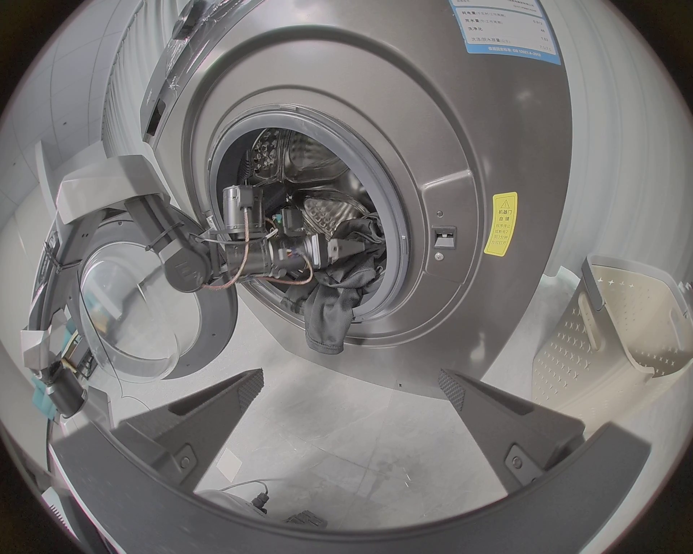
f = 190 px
Can you measure the spot at pixel (196, 328) to the spot at pixel (339, 193) (mm)? approximately 482mm
Compared with the spot at pixel (246, 365), is the spot at pixel (318, 158) closer to the camera? Reply YES or NO. YES
So how far away from us is the spot at pixel (339, 193) in this picture (mm)? approximately 470mm
Determine the distance from the spot at pixel (479, 364) to the spot at pixel (418, 185). Use mm. approximately 279mm
Depth to the spot at pixel (196, 328), please. Use mm. approximately 342mm
